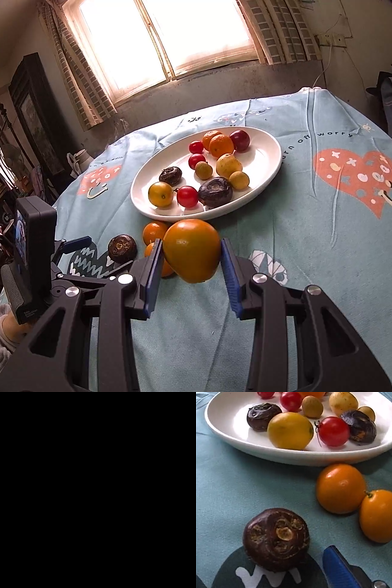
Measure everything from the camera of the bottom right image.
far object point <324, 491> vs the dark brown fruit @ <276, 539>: point <324, 491>
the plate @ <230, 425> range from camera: 20.1 cm
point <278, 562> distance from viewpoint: 10.2 cm
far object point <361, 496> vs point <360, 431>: point <360, 431>
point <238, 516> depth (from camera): 13.5 cm
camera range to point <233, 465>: 17.0 cm
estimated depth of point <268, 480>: 16.0 cm
